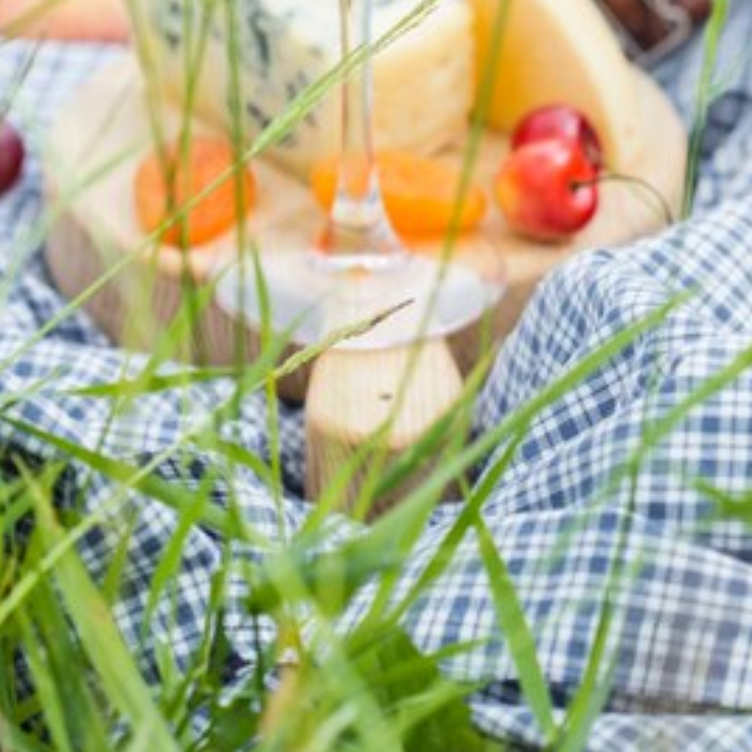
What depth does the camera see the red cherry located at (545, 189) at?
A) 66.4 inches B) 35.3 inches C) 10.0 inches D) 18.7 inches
B
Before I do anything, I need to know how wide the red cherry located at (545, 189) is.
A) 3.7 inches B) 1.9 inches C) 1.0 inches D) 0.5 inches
C
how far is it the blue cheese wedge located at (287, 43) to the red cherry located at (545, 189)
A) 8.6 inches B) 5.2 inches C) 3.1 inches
C
